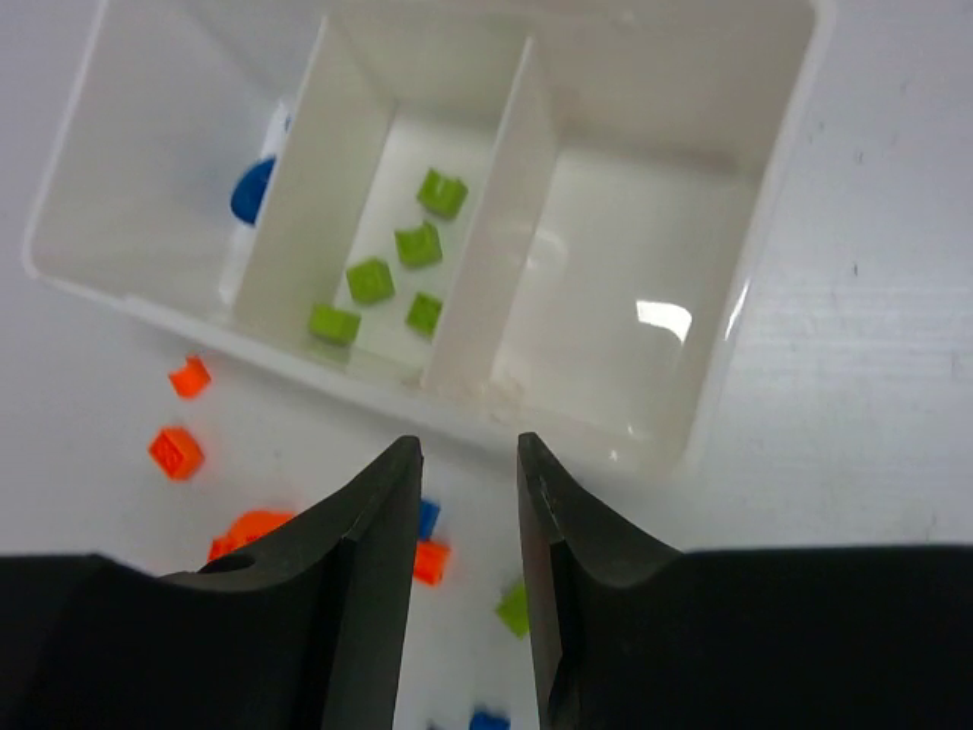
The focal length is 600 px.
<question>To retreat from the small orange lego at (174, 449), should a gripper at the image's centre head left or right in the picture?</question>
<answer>Right.</answer>
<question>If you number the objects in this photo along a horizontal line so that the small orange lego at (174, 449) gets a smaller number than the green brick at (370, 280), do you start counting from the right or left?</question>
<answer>Left.</answer>
